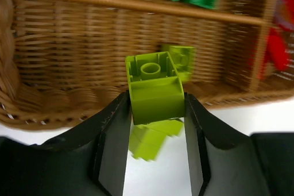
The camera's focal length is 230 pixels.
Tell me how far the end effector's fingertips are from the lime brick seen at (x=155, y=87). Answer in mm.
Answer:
17
